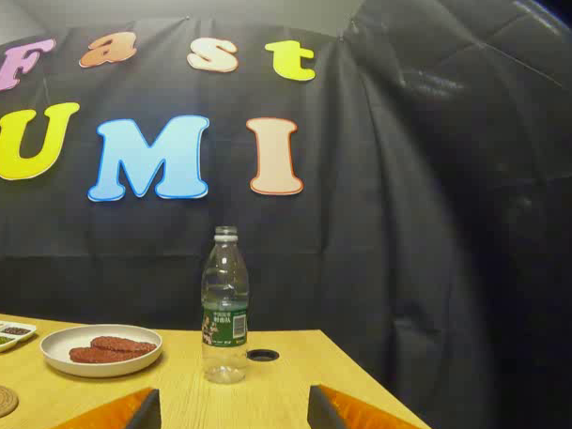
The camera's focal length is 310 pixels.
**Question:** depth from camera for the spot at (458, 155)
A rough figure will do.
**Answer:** 82 centimetres

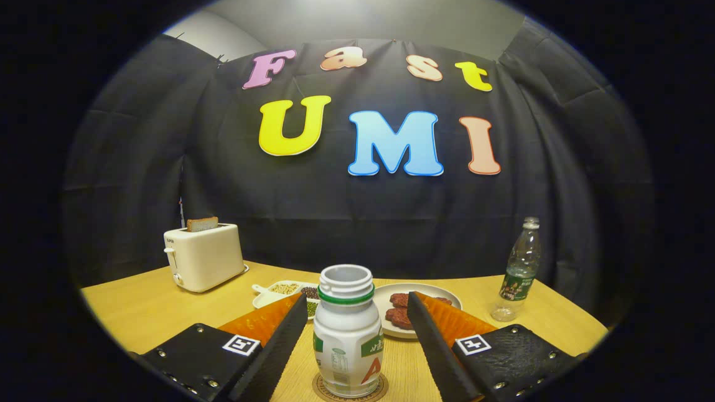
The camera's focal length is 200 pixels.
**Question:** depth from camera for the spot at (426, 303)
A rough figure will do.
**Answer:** 12 centimetres

